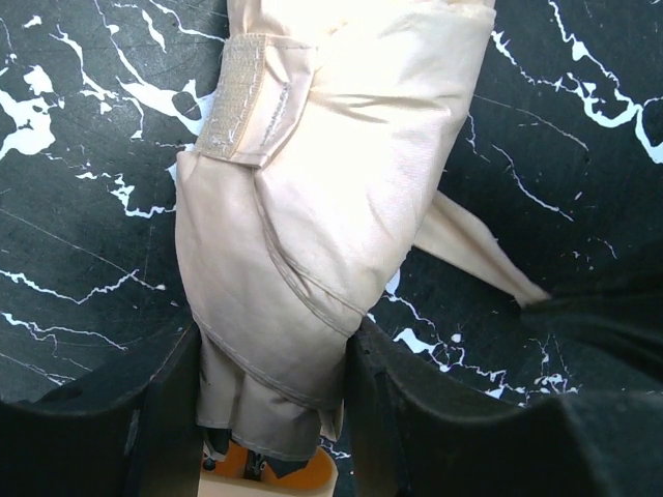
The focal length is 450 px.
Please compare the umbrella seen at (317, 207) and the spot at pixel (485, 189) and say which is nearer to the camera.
The umbrella seen at (317, 207), I think.
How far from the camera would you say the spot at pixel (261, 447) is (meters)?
The spot at pixel (261, 447) sits about 0.116 meters away.
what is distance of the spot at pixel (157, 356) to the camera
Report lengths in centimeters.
That's 9.0 centimeters.
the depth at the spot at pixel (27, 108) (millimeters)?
It's roughly 117 millimeters from the lens.
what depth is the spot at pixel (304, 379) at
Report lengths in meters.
Somewhere near 0.112 meters.
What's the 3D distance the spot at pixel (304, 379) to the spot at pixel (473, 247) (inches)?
Around 3.9 inches.
